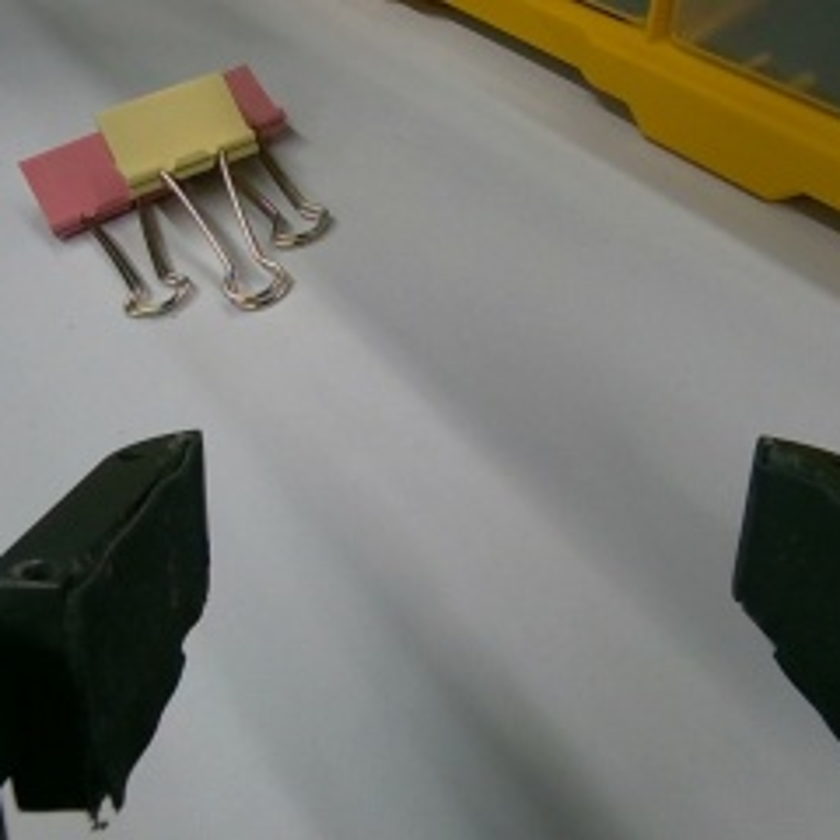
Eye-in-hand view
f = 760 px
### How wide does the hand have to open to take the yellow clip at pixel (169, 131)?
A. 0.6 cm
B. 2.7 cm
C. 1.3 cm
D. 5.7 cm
B.

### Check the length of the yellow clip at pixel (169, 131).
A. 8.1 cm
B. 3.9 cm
B.

